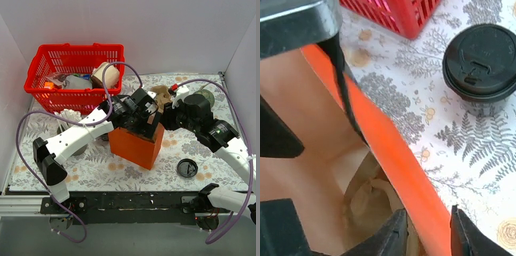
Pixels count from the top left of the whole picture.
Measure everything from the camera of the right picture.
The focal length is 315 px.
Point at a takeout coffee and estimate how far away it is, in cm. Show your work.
Position in the image: (485, 61)
Opposite edges: (458, 95), (511, 32)
Size in pixels = √((511 − 458)² + (95 − 32)²) = 82 px
Real size ≈ 8.6 cm
Depth = focal length × real size ÷ size in pixels = 315 × 8.6 ÷ 82 = 33.0 cm
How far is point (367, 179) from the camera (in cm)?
32.4
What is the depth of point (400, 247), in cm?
10.0
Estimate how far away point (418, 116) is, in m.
0.436
